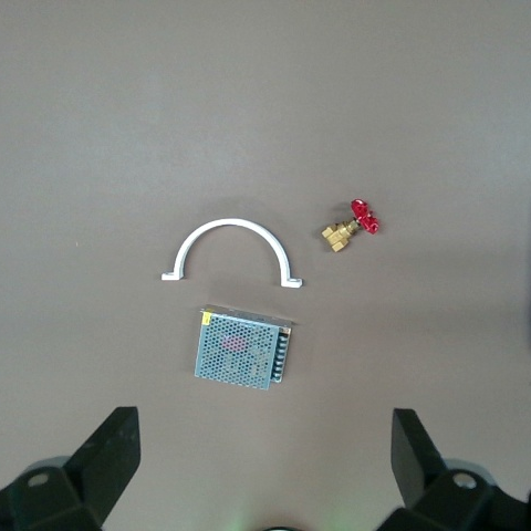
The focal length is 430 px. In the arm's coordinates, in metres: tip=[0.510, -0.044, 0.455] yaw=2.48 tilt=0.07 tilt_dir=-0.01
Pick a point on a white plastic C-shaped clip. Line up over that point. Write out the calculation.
White plastic C-shaped clip: pixel (290, 282)
Where the gripper would land: (303, 271)
Gap right in the image ≈ -0.019 m
Gap up in the image ≈ -0.012 m
Image right, in the arm's axes = (cos(yaw), sin(yaw)) = (cos(2.48), sin(2.48)) = (-0.789, 0.614)
Image up, in the arm's axes = (-sin(yaw), cos(yaw)) = (-0.614, -0.789)
Move = gap right × image right + gap up × image up = -0.019 × (-0.789, 0.614) + (-0.012) × (-0.614, -0.789) = (0.022, -0.002) m
Goal = tip + move = (0.510, -0.044) + (0.022, -0.002) = (0.532, -0.046) m
Length of the move = √(0.022² + (-0.002)²) = 0.022 m
Lined up already (within 0.02 m)? 0.022 ≥ 0.02, so no
